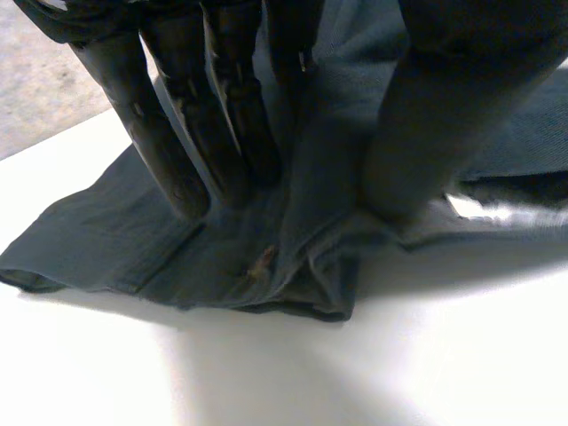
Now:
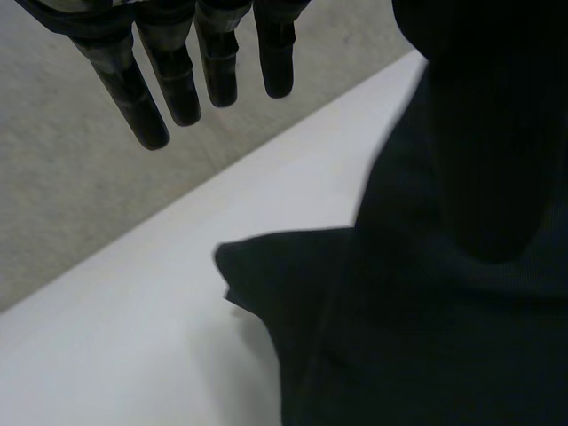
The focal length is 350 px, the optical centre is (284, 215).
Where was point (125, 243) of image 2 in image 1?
out of view
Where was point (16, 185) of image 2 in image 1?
out of view
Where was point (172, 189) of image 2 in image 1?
out of view
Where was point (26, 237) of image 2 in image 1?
out of view
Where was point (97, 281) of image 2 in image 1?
out of view
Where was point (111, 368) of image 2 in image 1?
out of view
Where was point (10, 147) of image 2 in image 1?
out of view
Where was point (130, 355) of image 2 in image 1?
out of view
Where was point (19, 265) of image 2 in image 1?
out of view
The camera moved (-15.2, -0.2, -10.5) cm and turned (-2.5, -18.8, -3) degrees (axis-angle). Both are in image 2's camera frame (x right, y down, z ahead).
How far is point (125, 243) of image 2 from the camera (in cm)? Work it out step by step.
In image 1: out of view, so can't triangulate
Depth ≈ 62.5 cm
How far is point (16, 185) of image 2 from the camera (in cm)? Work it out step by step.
In image 1: out of view, so can't triangulate
Depth ≈ 56.1 cm
